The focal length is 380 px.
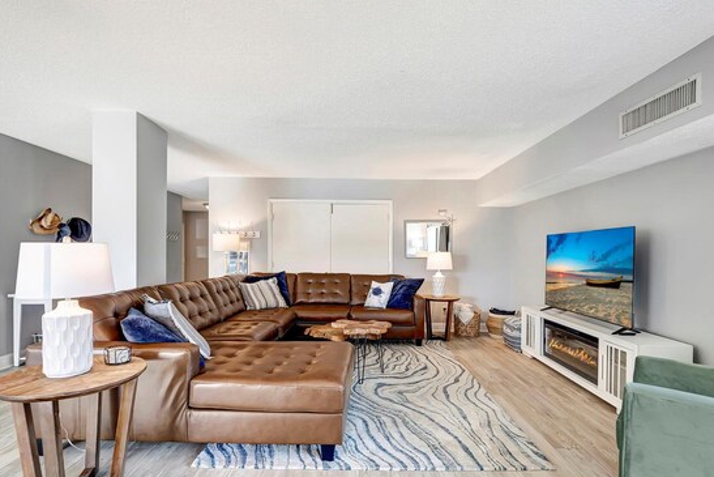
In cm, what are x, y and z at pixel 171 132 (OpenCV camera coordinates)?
(-185, -105, 389)

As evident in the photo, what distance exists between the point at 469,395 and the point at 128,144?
11.7 feet

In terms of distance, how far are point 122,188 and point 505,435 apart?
11.7ft

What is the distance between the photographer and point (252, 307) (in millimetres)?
4800

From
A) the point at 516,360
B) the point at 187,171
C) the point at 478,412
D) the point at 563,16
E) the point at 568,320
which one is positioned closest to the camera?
the point at 563,16

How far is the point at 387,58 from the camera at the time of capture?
231 centimetres

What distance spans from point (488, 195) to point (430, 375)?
292 centimetres

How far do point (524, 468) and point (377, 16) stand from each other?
8.31 ft

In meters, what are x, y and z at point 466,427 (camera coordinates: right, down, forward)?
(0.75, 1.30, 2.55)

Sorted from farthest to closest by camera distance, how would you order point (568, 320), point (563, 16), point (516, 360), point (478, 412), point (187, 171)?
point (187, 171) > point (516, 360) > point (568, 320) > point (478, 412) > point (563, 16)

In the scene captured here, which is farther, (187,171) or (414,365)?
(187,171)

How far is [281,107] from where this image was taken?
3.15 metres

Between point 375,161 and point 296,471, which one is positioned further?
point 375,161

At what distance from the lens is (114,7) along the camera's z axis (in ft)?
6.21

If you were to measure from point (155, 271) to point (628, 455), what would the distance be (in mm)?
3779

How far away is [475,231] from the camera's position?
6.03 m

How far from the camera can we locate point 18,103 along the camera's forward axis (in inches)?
126

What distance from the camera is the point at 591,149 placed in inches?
118

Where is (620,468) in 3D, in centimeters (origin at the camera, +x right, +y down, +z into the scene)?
(123, 107, 171)

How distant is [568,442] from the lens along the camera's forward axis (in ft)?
7.75

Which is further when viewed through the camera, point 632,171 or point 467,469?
point 632,171

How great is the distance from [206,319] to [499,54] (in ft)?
10.6

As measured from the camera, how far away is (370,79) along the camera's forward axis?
2602mm
